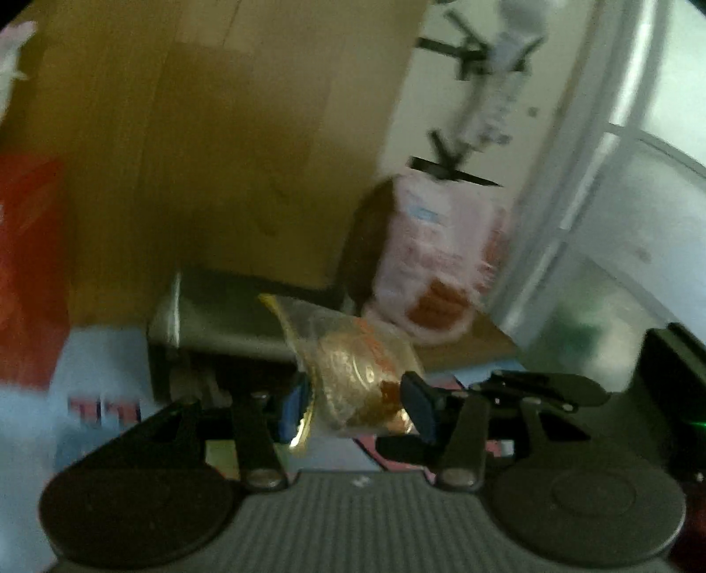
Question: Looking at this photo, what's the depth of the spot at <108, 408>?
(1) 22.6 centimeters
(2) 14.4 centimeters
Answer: 1

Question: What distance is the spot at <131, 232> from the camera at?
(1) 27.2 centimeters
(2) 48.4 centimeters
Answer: 1

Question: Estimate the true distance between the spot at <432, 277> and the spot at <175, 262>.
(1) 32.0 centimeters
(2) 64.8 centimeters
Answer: 1

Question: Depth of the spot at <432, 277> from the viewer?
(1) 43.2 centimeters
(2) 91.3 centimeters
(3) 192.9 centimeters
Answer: 1

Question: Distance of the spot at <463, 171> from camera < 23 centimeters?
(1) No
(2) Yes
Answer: 1

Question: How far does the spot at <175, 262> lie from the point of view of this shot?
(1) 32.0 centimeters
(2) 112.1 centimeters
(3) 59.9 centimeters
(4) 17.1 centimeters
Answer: 1

